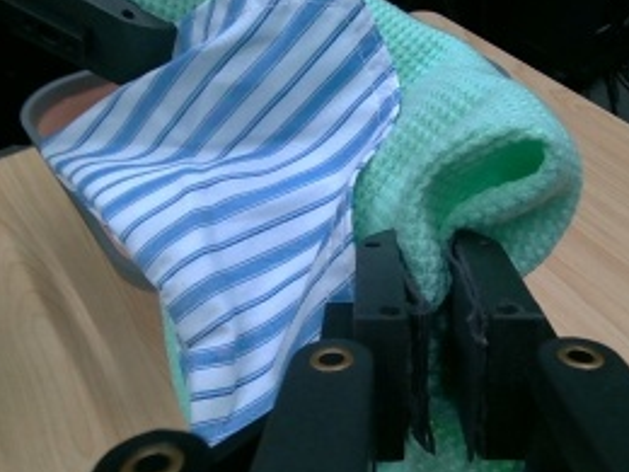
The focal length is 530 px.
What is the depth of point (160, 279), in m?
0.10
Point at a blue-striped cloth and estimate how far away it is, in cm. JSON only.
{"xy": [209, 160], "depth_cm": 12.8}
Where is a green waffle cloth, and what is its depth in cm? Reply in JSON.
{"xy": [472, 168], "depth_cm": 9.5}
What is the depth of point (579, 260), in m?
0.37
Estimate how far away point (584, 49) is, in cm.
154.6
